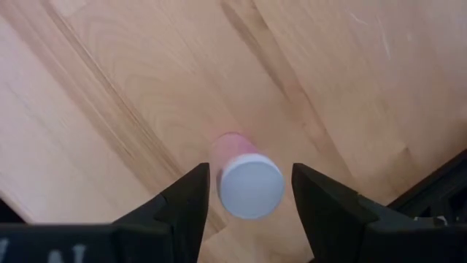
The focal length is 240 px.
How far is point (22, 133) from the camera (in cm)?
13.2
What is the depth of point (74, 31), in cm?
12.7
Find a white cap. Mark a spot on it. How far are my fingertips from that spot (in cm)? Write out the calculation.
Where the fingertips would meet: at (255, 172), depth ≈ 10.9 cm
White cap: at (252, 185), depth ≈ 9.3 cm
Forward = object depth - fingertip depth = 9.3 - 10.9 = -1.6 cm
Right of the fingertips ≈ -0.3 cm
Down from the fingertips ≈ 0.2 cm
Straight-line distance = sqrt(forward^2 + right^2 + down^2) = sqrt((-1.6)^2 + (-0.3)^2 + 0.2^2) = 1.6 cm
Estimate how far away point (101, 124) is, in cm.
13.8
